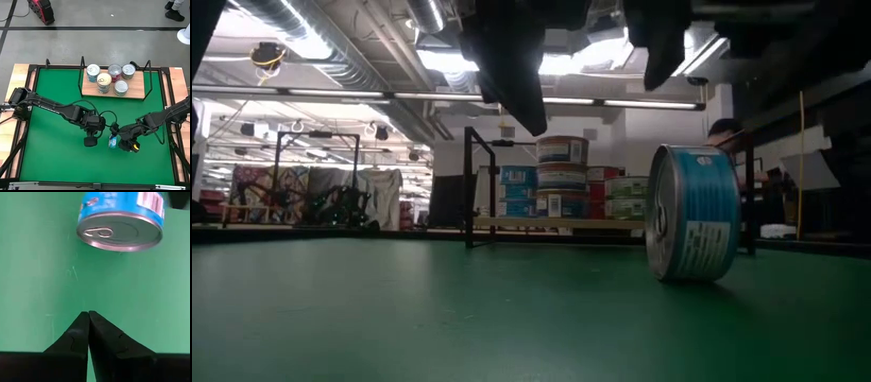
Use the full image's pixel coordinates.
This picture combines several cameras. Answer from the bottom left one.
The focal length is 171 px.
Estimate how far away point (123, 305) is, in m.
0.221
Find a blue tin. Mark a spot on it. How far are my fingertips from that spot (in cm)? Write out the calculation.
Where the fingertips would meet: pixel (88, 318), depth: about 11.0 cm
Blue tin: pixel (121, 218), depth: about 13.6 cm
Forward = object depth - fingertip depth = 13.6 - 11.0 = 2.6 cm
Right of the fingertips: about 2.9 cm
Down from the fingertips: about -7.5 cm
Distance = sqrt(forward^2 + right^2 + down^2) = sqrt(2.6^2 + 2.9^2 + (-7.5)^2) = 8.5 cm
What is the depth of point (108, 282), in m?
0.220
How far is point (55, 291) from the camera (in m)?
0.215
